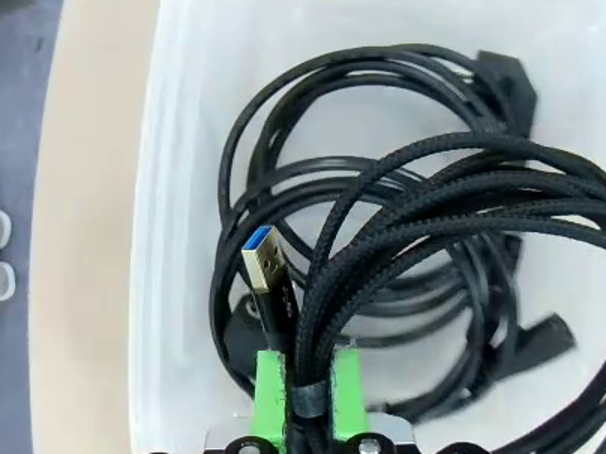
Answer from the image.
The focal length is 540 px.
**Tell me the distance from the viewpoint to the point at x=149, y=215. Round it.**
19 cm

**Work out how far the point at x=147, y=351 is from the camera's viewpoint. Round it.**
19 cm

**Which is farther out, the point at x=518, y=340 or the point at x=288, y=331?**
The point at x=518, y=340

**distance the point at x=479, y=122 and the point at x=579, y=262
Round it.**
12 cm

